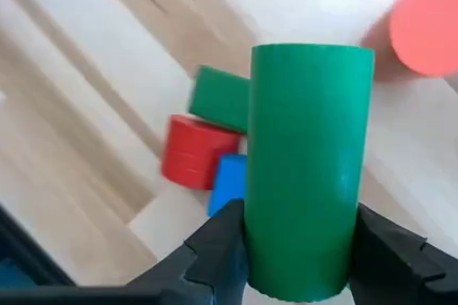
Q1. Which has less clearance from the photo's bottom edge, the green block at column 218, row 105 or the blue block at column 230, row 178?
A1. The blue block

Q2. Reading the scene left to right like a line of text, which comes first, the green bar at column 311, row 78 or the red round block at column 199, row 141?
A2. The red round block

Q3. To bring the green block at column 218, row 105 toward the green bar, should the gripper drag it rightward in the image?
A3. Yes

